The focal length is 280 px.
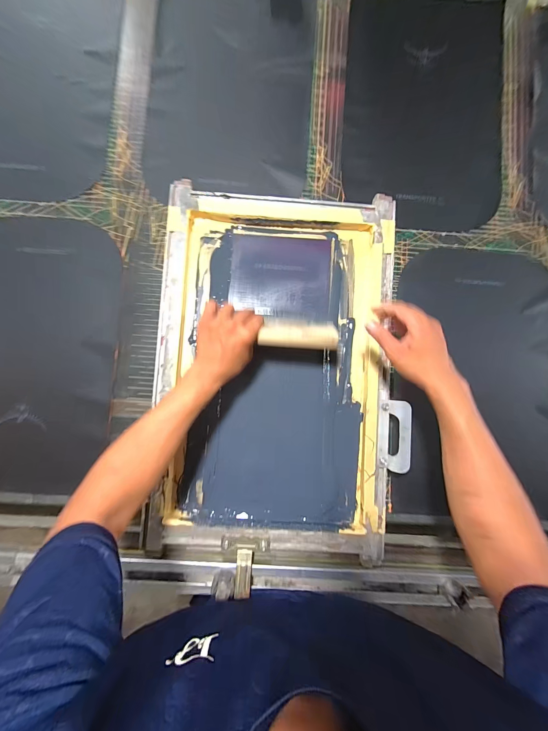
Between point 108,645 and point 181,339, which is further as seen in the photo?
point 181,339

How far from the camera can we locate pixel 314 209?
0.534m

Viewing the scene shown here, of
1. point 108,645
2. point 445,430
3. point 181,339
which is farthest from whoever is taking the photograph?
point 181,339

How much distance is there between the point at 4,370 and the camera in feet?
1.837

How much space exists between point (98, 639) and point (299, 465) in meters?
0.373

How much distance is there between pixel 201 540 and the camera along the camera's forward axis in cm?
49.2

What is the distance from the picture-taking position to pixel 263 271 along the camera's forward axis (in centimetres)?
55.2

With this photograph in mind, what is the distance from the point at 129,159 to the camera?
1.822ft

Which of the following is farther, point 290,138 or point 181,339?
point 290,138

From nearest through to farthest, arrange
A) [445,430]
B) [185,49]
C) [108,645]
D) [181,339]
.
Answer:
[108,645] < [445,430] < [181,339] < [185,49]

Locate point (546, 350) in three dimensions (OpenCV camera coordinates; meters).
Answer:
(0.538, -0.030, 0.557)

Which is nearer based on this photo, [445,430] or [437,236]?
[445,430]

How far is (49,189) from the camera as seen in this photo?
2.072 feet

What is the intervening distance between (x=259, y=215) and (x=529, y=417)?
687 mm

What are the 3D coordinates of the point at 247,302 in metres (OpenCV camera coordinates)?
(-0.051, -0.120, 0.541)

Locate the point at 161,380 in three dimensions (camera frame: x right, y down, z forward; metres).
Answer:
(-0.202, 0.027, 0.508)

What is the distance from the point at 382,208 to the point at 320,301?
0.685ft

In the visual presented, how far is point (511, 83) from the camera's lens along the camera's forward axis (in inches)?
22.78

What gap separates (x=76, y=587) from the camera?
227mm

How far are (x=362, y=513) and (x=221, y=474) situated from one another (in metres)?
0.265

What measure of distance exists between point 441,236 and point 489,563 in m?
0.549

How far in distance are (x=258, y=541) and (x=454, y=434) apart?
0.356 m

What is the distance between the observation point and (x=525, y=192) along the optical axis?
568mm
